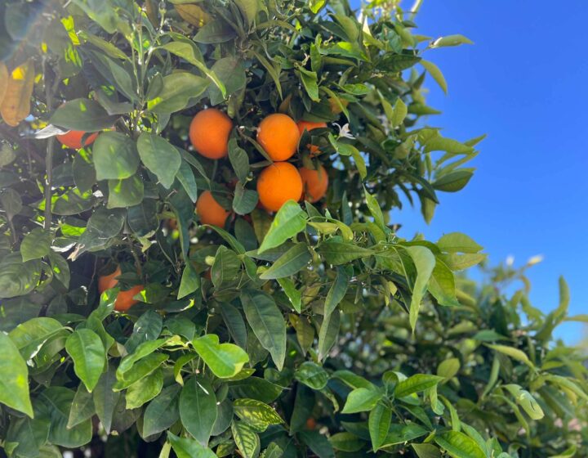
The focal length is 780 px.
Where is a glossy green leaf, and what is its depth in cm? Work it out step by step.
Pixel: (198, 408)
Endpoints: (195, 377), (202, 444)
Apparent span = sqrt((202 - 195)**2 + (444 - 377)**2) = 67 px
Actual span ~ 8.4 cm
Distance from the camera = focal length * actual span / apparent span = 780 * 8.4 / 67 = 97.8 cm
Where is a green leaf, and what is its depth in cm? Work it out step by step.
Pixel: (421, 277)
Endpoints: (413, 330), (423, 246)
Apparent span = sqrt((423 - 413)**2 + (330 - 246)**2) = 85 px
Actual span ~ 9.4 cm
Distance from the camera = focal length * actual span / apparent span = 780 * 9.4 / 85 = 86.3 cm
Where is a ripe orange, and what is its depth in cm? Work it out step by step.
Pixel: (211, 132)
Endpoints: (209, 108), (212, 158)
Apparent span = sqrt((212 - 209)**2 + (158 - 108)**2) = 50 px
Actual span ~ 7.7 cm
Distance from the camera = focal length * actual span / apparent span = 780 * 7.7 / 50 = 120.1 cm
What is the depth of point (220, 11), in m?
1.105
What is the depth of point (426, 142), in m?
1.295
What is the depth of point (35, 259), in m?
1.032
